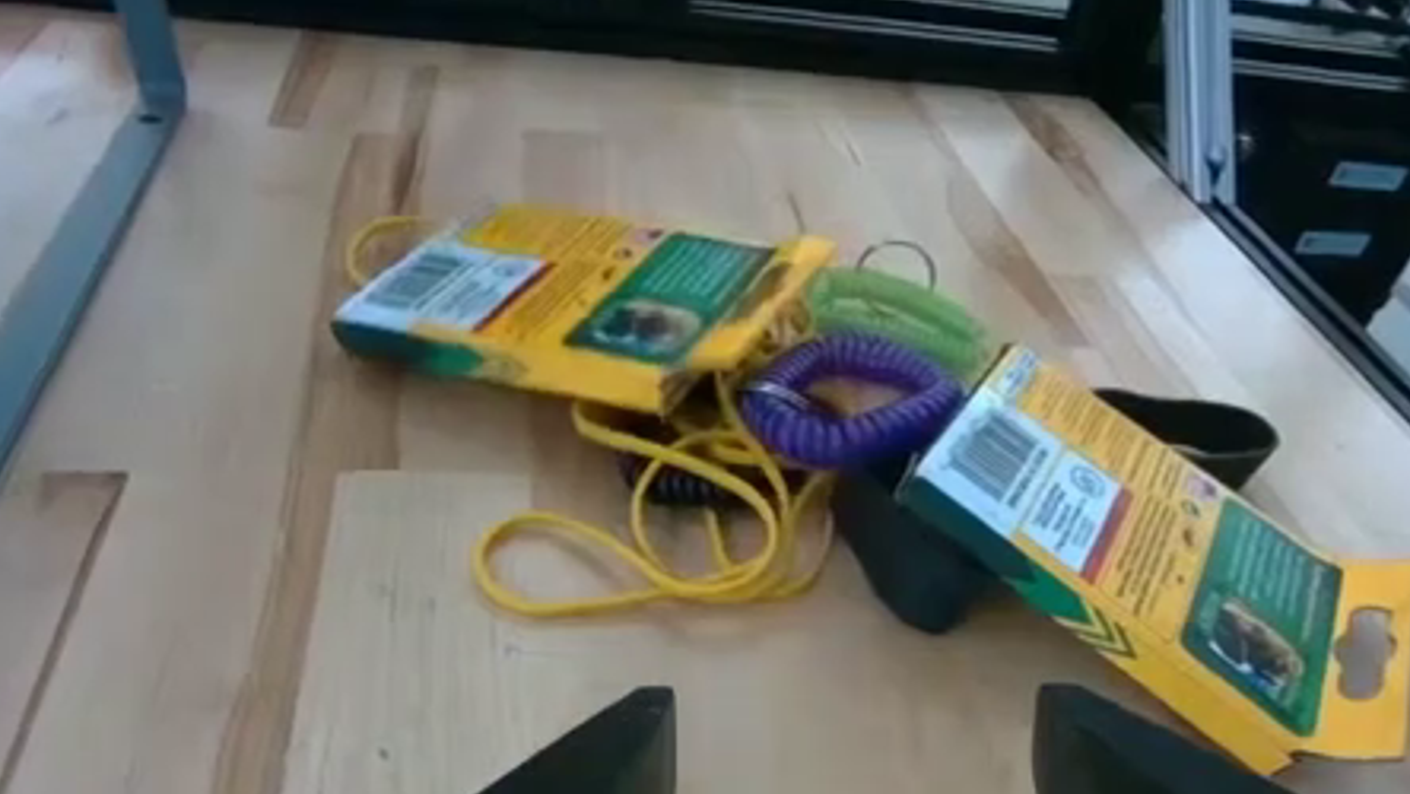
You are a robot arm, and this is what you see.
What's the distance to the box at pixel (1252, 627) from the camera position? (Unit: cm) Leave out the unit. 22.3
